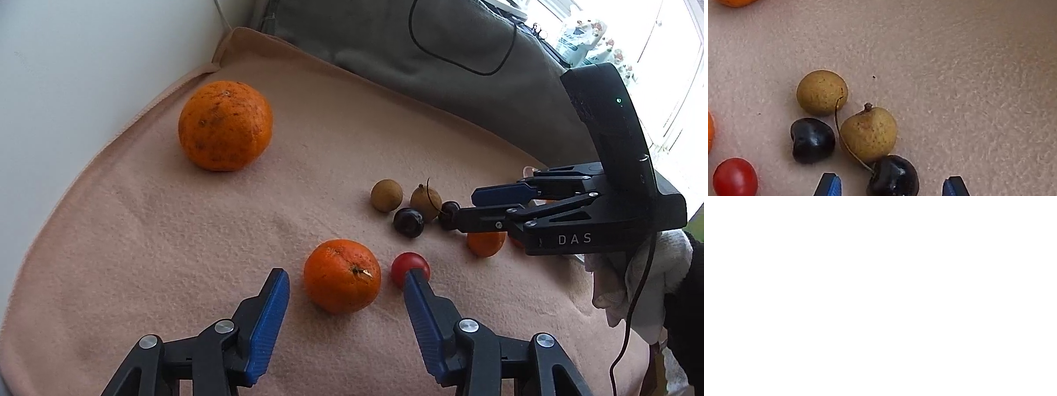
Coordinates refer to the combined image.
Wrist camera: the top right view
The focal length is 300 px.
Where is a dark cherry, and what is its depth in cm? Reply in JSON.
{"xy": [892, 180], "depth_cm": 13.3}
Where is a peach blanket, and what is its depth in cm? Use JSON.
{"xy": [1008, 92], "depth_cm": 16.5}
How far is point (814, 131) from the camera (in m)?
0.146
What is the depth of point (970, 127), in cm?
15.8
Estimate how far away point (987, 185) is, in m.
0.144
